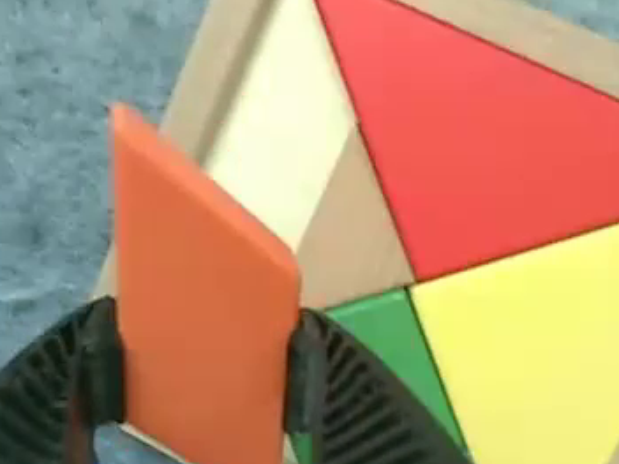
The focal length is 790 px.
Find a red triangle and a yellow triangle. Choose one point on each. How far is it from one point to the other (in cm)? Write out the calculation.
Red triangle: pixel (505, 157), depth: about 15.7 cm
Yellow triangle: pixel (552, 337), depth: about 15.7 cm
Offset in the image plane: about 3.7 cm
Depth offset = 15.7 - 15.7 = 0.0 cm
Distance = sqrt(offset in the image plane^2 + depth offset^2) = sqrt(3.7^2 + 0.0^2) = 3.7 cm
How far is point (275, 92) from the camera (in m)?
0.172
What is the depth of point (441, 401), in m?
0.163
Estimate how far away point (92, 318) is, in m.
0.120
